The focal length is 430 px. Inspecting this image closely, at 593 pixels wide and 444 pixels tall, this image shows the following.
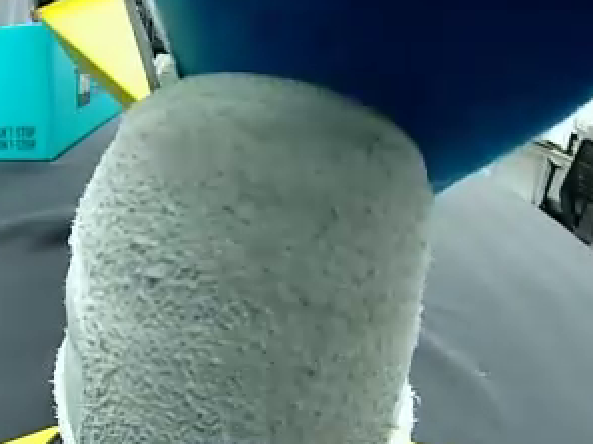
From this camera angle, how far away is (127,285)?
5.2 cm

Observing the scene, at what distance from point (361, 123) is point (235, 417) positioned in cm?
4.3

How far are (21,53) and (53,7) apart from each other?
0.986ft

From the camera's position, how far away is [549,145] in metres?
3.30

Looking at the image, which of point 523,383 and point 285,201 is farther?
point 523,383

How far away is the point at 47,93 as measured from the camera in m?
0.33

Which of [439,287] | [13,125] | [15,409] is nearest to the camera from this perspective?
[15,409]

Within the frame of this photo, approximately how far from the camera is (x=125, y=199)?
0.173ft

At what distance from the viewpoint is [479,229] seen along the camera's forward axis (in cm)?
41.3

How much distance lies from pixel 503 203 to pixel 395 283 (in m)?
0.58

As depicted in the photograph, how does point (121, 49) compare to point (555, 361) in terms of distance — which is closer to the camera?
point (121, 49)

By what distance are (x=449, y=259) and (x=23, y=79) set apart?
405 mm

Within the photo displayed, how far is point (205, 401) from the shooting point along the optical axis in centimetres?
5.2

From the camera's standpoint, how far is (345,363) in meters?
0.06

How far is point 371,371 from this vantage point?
58 mm

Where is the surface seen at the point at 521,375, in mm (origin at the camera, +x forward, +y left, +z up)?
(200, -129, -78)

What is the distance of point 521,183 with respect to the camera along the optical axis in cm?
347.6

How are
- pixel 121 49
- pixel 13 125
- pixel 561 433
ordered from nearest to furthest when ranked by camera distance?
pixel 121 49 < pixel 561 433 < pixel 13 125

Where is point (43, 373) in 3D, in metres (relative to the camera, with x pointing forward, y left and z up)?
(0.134, 0.096, -0.057)

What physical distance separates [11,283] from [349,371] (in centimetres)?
19.5

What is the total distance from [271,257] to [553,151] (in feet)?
12.95

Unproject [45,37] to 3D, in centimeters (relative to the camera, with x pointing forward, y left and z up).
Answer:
(30.9, 21.6, 17.8)

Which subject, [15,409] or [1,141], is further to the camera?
[1,141]
